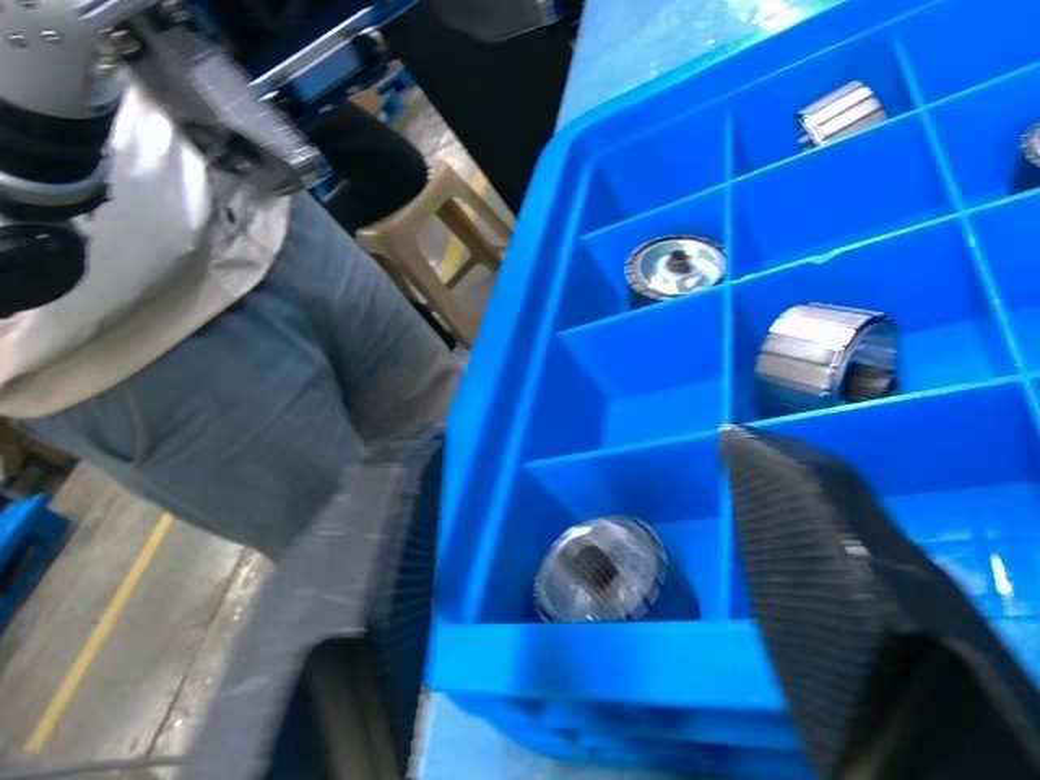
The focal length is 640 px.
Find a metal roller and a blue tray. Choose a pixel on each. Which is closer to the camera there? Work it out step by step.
Metal roller: at (824, 356), depth ≈ 14.9 cm
Blue tray: at (593, 405), depth ≈ 20.7 cm
Depths: 14.9 < 20.7
Closer: metal roller
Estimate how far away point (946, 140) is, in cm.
17.8
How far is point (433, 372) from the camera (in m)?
0.768
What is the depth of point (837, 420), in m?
0.136
